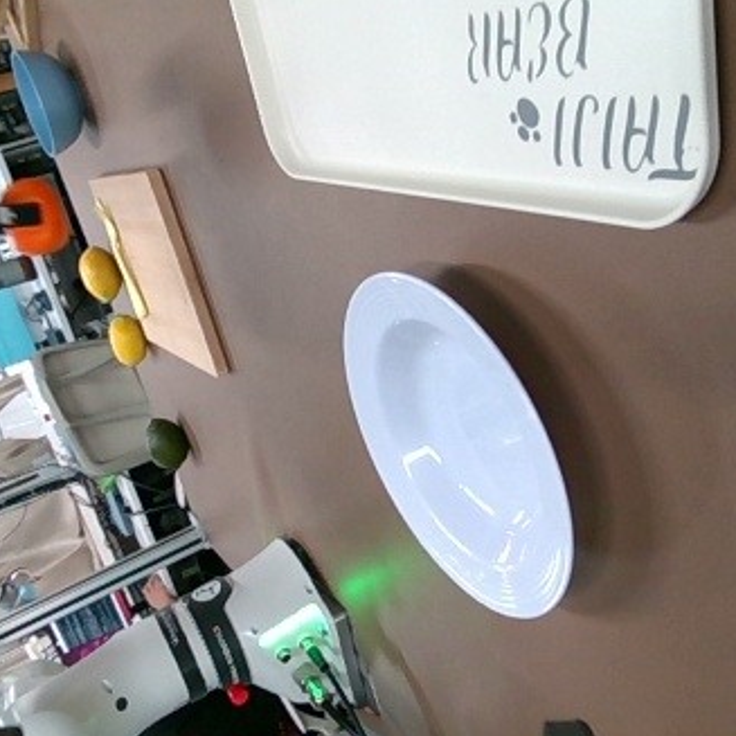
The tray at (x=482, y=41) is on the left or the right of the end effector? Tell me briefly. The answer is right.
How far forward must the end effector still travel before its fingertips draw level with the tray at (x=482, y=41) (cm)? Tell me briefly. 24.7 cm.
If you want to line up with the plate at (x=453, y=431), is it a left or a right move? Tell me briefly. Hmm, right.
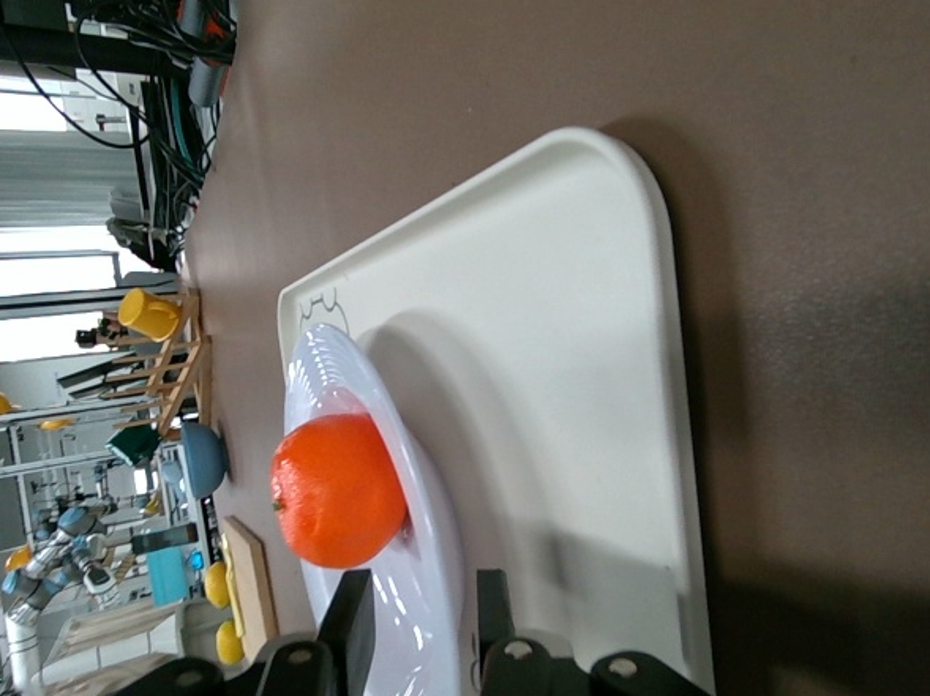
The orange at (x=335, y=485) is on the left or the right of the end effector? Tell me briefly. The answer is left.
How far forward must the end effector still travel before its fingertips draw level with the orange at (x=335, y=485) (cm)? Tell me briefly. 10.8 cm.
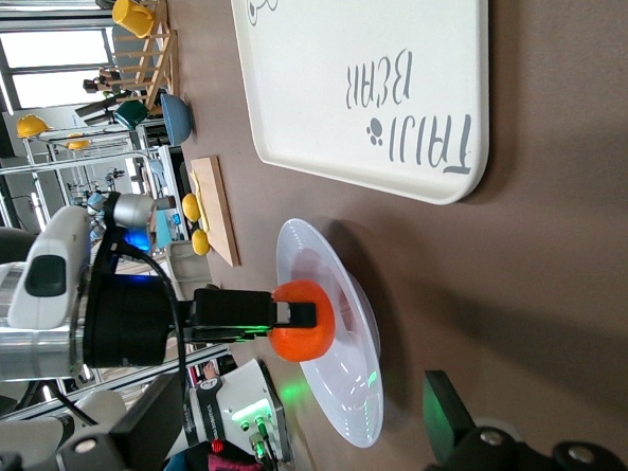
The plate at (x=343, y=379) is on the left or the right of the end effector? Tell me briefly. The answer is right.
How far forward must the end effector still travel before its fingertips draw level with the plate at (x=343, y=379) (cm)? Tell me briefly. 23.9 cm.
